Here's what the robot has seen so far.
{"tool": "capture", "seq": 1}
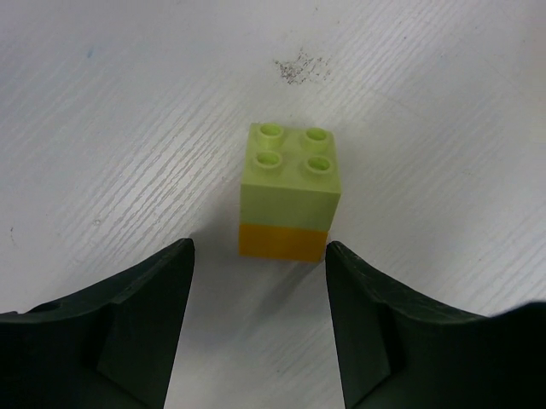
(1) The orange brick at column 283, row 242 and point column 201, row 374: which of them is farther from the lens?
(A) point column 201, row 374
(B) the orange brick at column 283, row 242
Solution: (A)
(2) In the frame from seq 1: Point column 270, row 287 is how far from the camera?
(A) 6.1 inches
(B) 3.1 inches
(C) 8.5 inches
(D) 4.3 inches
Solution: (A)
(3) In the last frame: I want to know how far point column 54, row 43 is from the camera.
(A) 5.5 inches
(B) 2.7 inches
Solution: (A)
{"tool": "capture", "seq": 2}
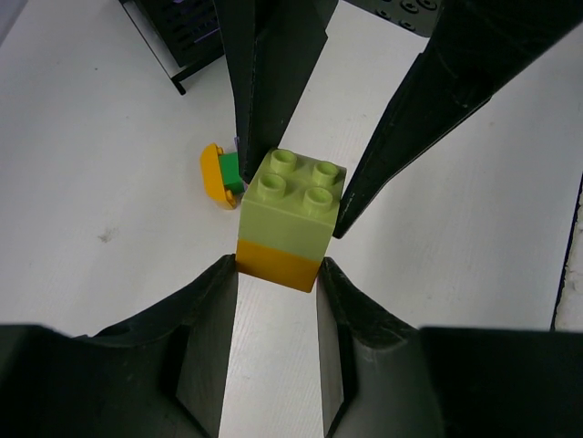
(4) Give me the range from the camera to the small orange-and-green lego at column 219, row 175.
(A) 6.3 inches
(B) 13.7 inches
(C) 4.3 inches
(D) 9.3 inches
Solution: (B)
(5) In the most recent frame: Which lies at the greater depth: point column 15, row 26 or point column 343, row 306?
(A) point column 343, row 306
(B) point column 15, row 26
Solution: (B)
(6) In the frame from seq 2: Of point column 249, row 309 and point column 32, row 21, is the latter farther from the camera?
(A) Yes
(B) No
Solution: (A)
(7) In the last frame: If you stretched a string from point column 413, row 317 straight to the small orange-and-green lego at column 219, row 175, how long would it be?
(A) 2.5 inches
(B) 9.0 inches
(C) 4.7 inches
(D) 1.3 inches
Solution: (B)
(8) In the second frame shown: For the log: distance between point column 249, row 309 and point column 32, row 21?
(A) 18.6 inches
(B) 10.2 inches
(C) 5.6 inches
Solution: (A)
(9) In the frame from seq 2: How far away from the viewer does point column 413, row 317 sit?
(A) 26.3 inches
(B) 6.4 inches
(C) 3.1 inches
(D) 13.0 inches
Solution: (D)
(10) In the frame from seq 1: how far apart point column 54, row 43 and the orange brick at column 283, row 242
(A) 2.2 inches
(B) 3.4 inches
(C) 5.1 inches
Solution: (C)
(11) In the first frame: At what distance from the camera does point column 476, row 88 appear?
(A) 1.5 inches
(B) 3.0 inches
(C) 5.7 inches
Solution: (C)
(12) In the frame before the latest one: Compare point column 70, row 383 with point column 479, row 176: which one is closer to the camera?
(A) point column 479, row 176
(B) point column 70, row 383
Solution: (B)
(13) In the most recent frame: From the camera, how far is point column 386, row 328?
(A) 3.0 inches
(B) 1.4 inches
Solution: (A)
